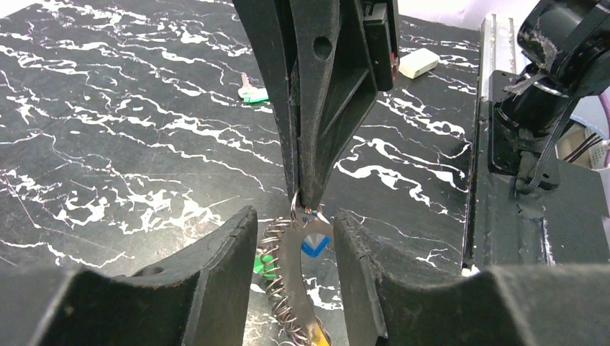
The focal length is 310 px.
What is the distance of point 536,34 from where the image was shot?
0.995 ft

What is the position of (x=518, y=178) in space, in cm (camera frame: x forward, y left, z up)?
(32.1, -22.8, -0.2)

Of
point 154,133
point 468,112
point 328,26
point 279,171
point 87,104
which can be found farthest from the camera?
point 468,112

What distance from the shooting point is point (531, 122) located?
1.160 ft

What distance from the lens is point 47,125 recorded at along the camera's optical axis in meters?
0.341

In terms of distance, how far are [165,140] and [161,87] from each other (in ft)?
0.319

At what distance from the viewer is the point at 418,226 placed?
0.287 metres

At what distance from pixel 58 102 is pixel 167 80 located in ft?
0.413

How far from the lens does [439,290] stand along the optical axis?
0.138ft

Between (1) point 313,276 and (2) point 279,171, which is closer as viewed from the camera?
(1) point 313,276

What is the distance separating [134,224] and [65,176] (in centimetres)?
9.7

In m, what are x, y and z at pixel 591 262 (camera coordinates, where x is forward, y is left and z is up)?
(0.272, -0.259, -0.076)

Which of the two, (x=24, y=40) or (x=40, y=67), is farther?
(x=24, y=40)

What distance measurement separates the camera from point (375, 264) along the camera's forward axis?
7.9cm

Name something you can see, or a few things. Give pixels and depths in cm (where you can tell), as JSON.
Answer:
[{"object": "keyring", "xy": [290, 274]}, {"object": "white eraser", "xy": [419, 63], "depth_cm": 43.1}, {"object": "loose green key", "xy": [254, 94], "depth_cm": 38.8}]

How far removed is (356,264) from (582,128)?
47.3 centimetres

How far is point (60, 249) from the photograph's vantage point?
255 mm

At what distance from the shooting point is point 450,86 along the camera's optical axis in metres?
0.426
